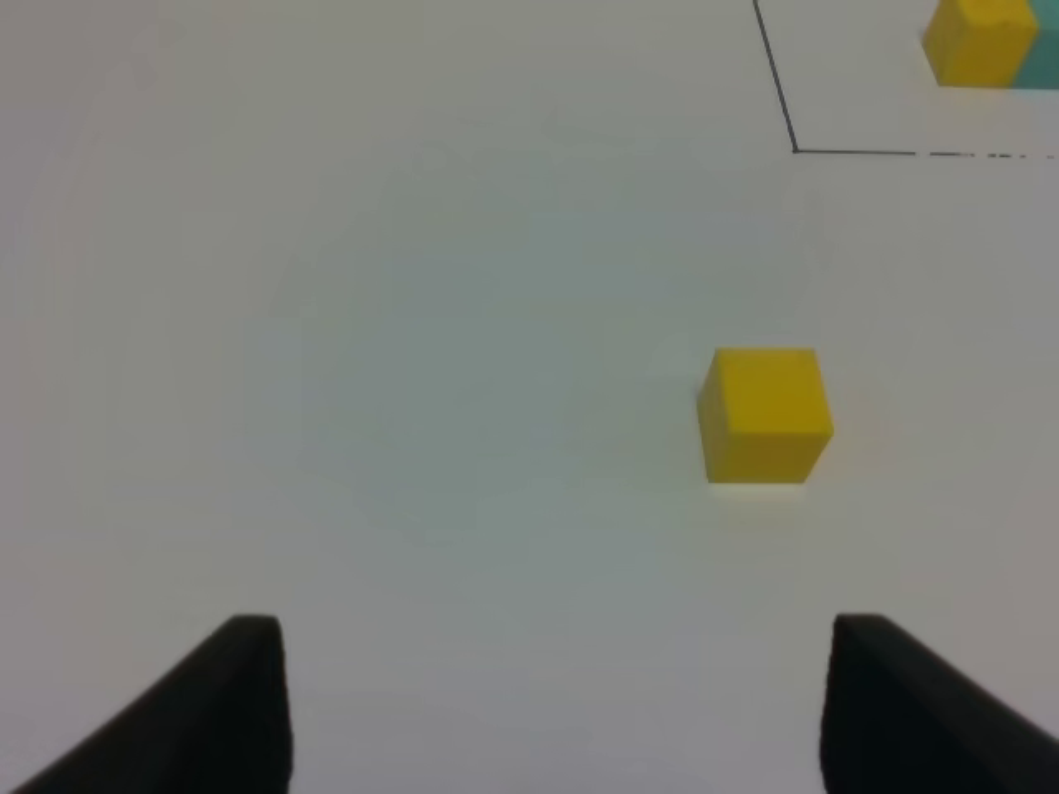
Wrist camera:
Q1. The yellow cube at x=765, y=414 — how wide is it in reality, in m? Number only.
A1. 0.052

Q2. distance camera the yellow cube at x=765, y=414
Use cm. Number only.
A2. 36.8

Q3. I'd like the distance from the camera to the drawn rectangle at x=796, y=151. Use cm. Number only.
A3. 51.3

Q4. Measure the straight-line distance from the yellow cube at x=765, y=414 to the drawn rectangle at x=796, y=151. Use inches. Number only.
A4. 8.0

